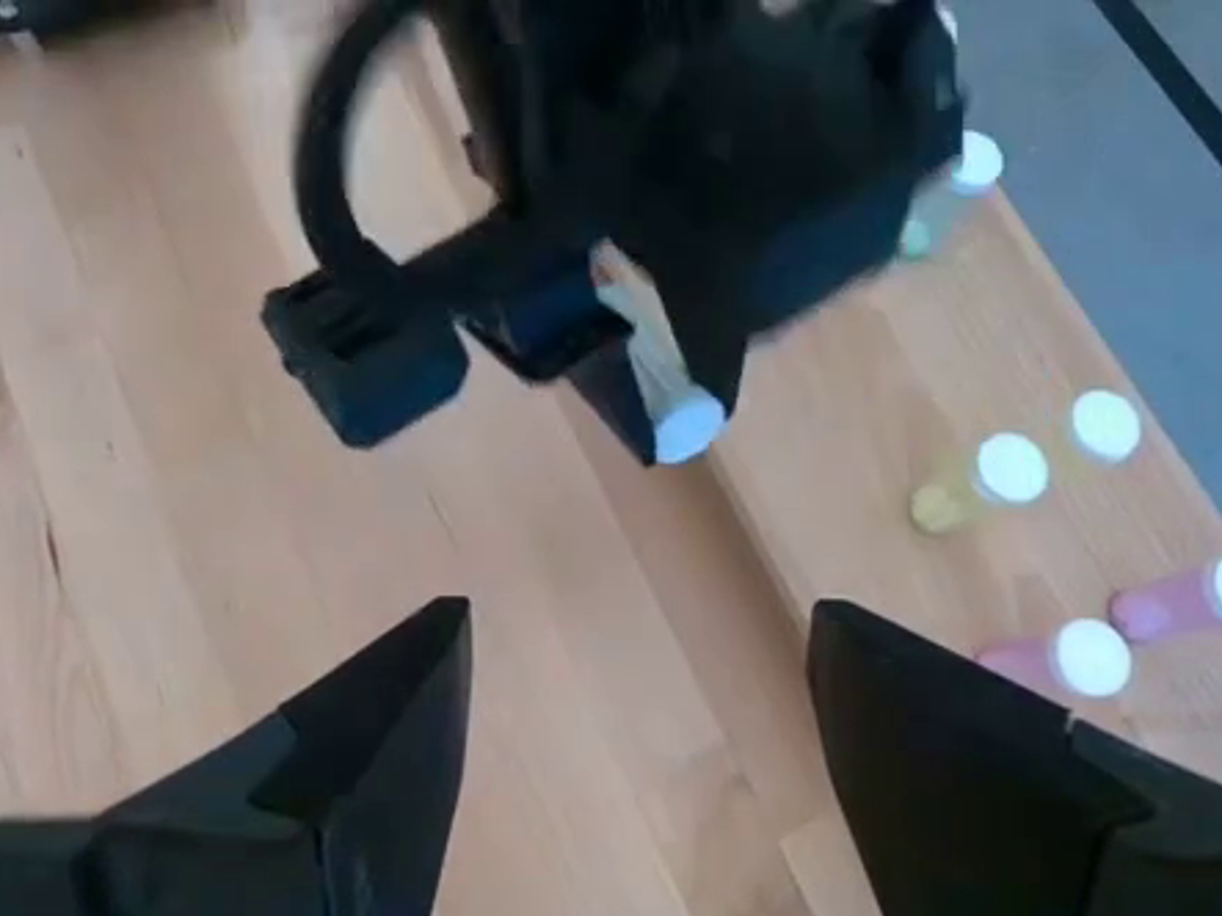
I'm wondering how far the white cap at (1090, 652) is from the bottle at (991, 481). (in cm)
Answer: 6.7 centimeters
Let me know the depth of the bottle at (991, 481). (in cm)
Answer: 32.2 centimeters
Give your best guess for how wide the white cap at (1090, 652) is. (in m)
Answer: 0.027 meters
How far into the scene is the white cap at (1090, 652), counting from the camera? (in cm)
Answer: 30.4 centimeters
